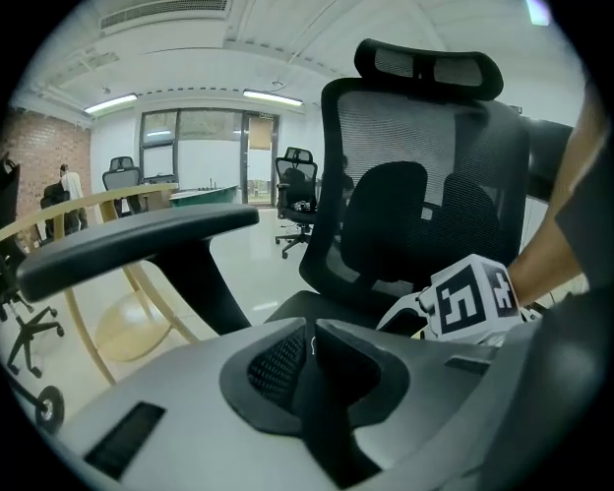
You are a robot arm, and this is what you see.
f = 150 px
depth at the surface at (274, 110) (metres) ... 4.03
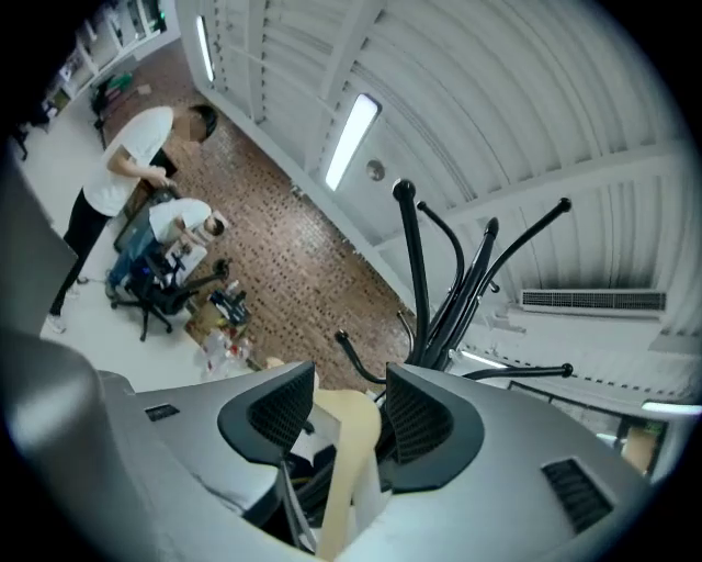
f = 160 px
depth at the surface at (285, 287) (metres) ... 2.73
